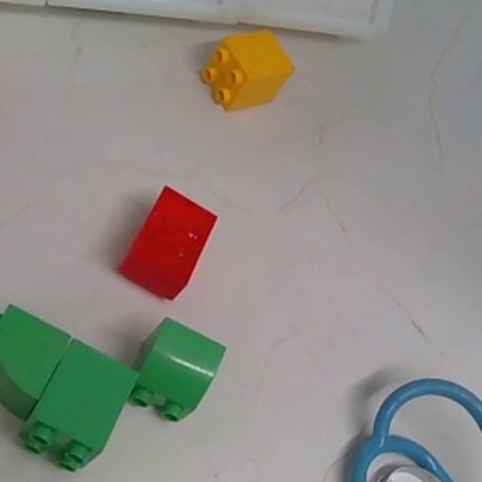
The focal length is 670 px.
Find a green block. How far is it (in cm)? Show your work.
Position in the image: (180, 360)
Edges: (155, 406), (193, 330)
Size in pixels = √((193 − 155)² + (406 − 330)²) = 85 px
Physical size ≈ 3.9 cm
Distance = focal length × physical size / size in pixels = 670 × 3.9 / 85 = 30.7 cm
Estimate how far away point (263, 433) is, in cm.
33.1
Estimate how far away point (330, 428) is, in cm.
34.8
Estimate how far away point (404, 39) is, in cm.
52.1
